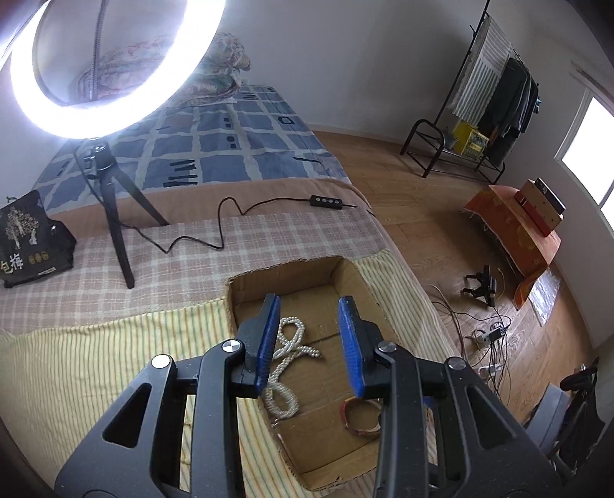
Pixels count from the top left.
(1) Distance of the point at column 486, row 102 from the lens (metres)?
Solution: 1.28 m.
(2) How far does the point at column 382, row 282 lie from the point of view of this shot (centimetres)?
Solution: 38 cm.
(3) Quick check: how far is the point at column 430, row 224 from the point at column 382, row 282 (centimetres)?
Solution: 98 cm.
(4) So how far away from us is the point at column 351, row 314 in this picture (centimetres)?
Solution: 10 cm.
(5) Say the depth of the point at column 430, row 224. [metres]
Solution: 1.18 m.
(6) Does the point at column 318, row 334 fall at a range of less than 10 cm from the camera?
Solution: No.
